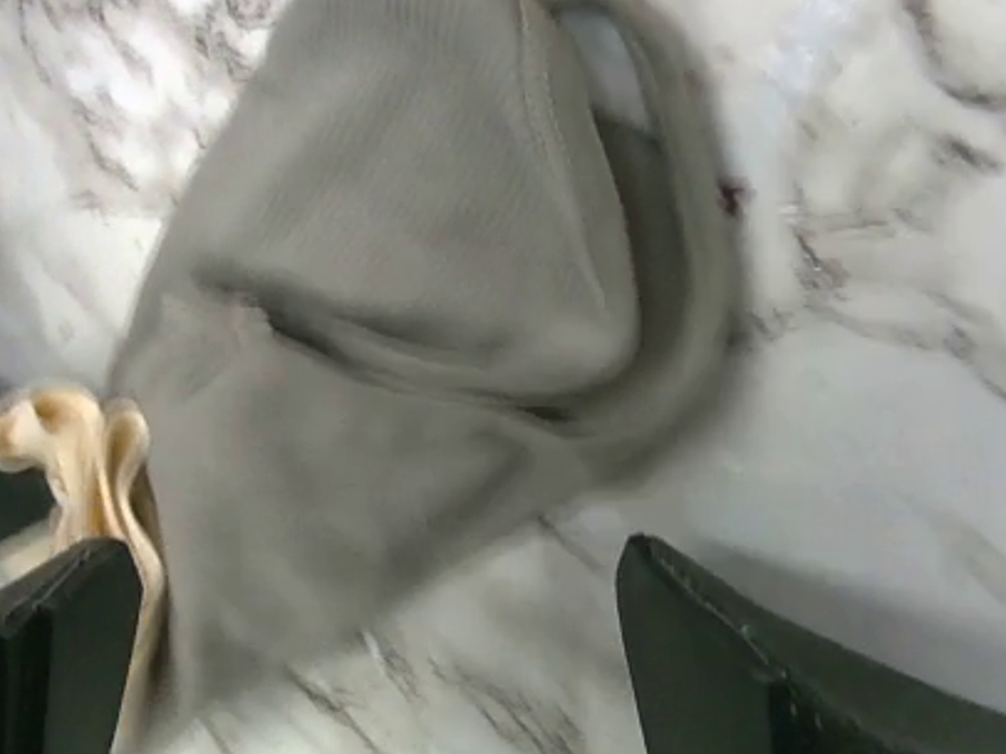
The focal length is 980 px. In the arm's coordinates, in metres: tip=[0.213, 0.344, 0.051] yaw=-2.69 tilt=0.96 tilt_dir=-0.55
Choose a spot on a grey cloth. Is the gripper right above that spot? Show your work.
Grey cloth: pixel (437, 296)
Going straight down, the gripper lands at: (478, 529)
Offset right in the picture ≈ -0.001 m
Offset up in the picture ≈ 0.041 m
Picture right, in the arm's axes = (cos(yaw), sin(yaw)) = (cos(-2.69), sin(-2.69)) = (-0.900, -0.436)
Picture up, in the arm's axes = (-sin(yaw), cos(yaw)) = (0.436, -0.900)
Move = offset right * picture right + offset up * picture up = -0.001 * (-0.900, -0.436) + 0.041 * (0.436, -0.900) = (0.019, -0.036) m
New position = tip + move = (0.213, 0.344) + (0.019, -0.036) = (0.232, 0.308) m
Distance to move = sqrt(0.019^2 + (-0.036)^2) = 0.041 m
Lined up (within 0.02 m)? 0.041 >= 0.02, so no
